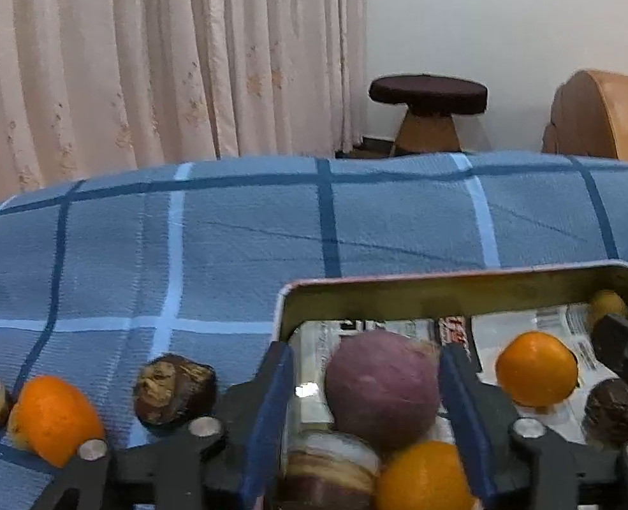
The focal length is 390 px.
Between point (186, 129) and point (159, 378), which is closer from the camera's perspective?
point (159, 378)

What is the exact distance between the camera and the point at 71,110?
0.91m

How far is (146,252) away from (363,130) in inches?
95.89

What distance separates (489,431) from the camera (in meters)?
0.07

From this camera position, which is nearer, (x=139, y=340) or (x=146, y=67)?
(x=139, y=340)

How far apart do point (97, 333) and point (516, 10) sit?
2.44 m

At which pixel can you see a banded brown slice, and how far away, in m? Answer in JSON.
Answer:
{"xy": [329, 475], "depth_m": 0.116}

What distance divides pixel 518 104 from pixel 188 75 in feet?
6.22

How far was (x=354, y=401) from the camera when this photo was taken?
13.3cm

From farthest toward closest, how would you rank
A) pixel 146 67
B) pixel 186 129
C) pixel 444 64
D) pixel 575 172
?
1. pixel 444 64
2. pixel 186 129
3. pixel 146 67
4. pixel 575 172

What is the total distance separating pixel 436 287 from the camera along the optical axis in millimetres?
190

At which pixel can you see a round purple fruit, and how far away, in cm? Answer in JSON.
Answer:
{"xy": [380, 399], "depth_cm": 12.9}

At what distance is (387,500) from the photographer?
4.45 inches

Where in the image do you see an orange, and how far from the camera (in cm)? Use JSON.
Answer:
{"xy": [424, 491], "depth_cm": 10.9}

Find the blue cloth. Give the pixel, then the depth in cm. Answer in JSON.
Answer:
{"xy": [232, 246], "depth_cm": 25.4}

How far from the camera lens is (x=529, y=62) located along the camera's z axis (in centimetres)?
185.0

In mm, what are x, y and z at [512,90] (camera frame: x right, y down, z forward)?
(1170, -1004, 1999)

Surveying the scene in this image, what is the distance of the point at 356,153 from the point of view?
7.782 ft

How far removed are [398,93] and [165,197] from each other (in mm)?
1745

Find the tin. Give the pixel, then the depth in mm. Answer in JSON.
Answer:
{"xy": [461, 282], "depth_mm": 188}

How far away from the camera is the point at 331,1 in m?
1.77

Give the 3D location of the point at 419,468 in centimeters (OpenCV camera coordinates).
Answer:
(3.4, 7.3, 11.6)
